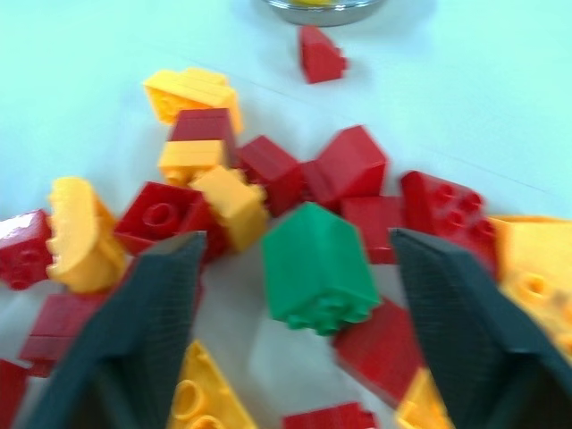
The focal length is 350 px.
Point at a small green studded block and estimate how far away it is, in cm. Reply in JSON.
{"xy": [320, 288], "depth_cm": 11.5}
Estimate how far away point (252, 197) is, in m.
0.157
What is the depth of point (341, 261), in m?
0.124
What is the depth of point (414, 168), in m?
0.195
